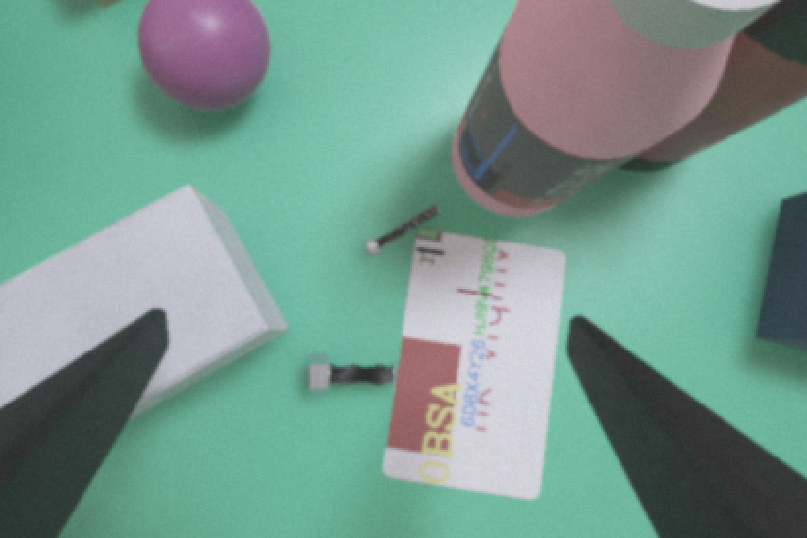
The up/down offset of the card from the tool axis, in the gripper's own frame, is 5 cm down.
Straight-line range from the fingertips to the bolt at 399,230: 8 cm.
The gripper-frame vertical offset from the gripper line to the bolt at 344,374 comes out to 4 cm down.
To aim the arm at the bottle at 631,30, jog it 5 cm right and 6 cm up.
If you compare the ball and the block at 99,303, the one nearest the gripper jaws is the block.
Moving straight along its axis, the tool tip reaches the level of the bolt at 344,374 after 5 cm.
